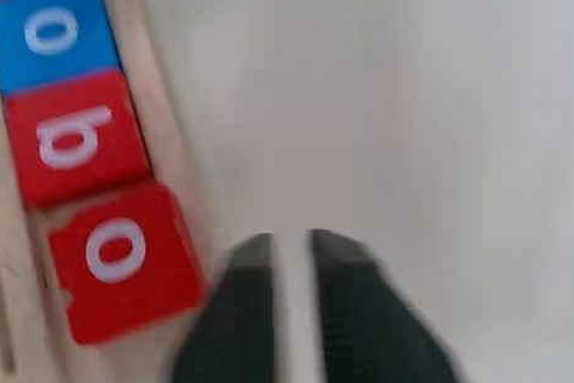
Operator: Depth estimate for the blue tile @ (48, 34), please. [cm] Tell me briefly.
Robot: The estimated depth of the blue tile @ (48, 34) from the camera is 13.7 cm.
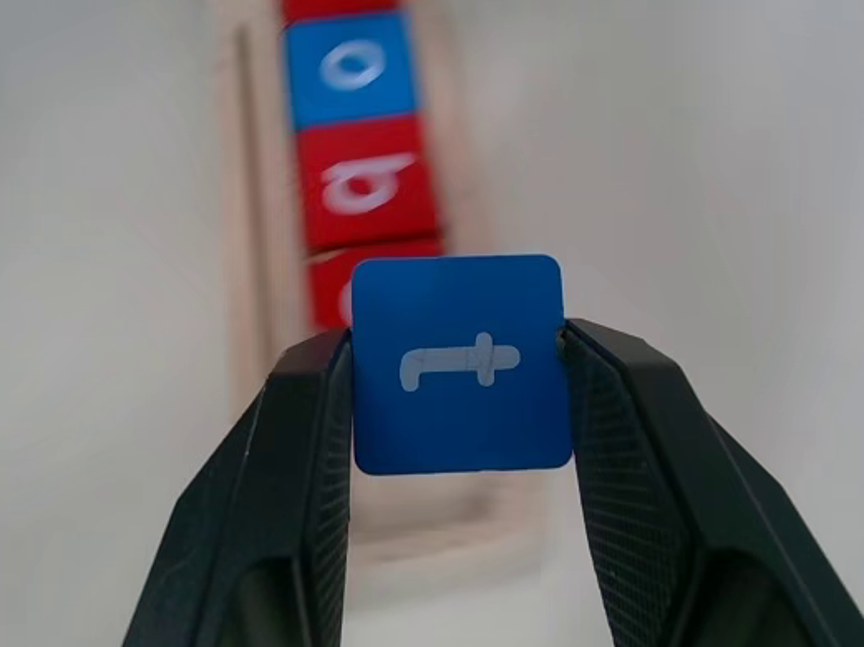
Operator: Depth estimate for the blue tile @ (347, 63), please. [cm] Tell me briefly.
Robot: The estimated depth of the blue tile @ (347, 63) from the camera is 17.5 cm.
